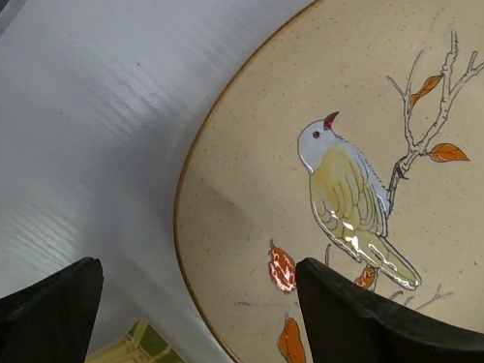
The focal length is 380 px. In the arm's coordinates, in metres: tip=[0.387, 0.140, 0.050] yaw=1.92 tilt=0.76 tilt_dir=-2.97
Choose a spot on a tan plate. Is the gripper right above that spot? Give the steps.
Tan plate: at (416, 62)
Going straight down, the gripper lands at: (194, 254)
Gap right in the image ≈ 0.104 m
Gap up in the image ≈ 0.084 m
Image right, in the arm's axes = (cos(yaw), sin(yaw)) = (cos(1.92), sin(1.92)) = (-0.342, 0.940)
Image up, in the arm's axes = (-sin(yaw), cos(yaw)) = (-0.940, -0.342)
Move = gap right · image right + gap up · image up = 0.104 · (-0.342, 0.940) + 0.084 · (-0.940, -0.342) = (-0.115, 0.069) m
Target = tip + move = (0.387, 0.140) + (-0.115, 0.069) = (0.272, 0.209) m
Distance to move = √((-0.115)² + 0.069²) = 0.134 m
Lined up (within 0.02 m)? 0.134 ≥ 0.02, so no
